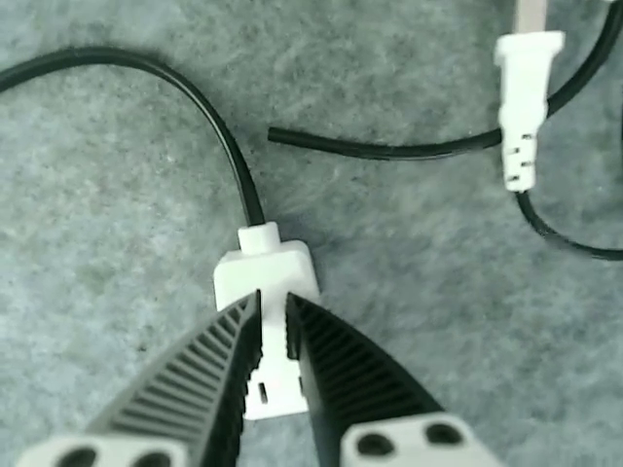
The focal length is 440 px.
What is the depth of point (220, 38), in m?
0.111
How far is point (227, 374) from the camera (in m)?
0.087
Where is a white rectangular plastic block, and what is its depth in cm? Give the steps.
Location: (277, 268)
Edge pixels: (254, 226), (290, 414)
Size in the image = √((290 − 254)² + (414 − 226)²) = 191 px
Physical size ≈ 5.4 cm
Depth = focal length × physical size ÷ size in the image = 440 × 5.4 ÷ 191 = 12.4 cm
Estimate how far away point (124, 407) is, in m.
0.080
